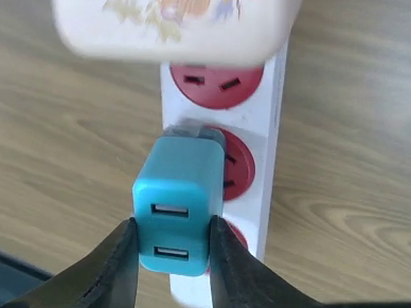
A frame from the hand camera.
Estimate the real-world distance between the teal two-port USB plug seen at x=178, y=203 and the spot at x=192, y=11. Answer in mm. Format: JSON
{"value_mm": 62}
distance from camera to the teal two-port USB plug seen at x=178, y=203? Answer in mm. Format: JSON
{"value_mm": 131}
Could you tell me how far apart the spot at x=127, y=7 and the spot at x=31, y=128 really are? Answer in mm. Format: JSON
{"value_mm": 226}
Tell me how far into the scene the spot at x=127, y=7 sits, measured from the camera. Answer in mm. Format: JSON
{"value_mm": 89}
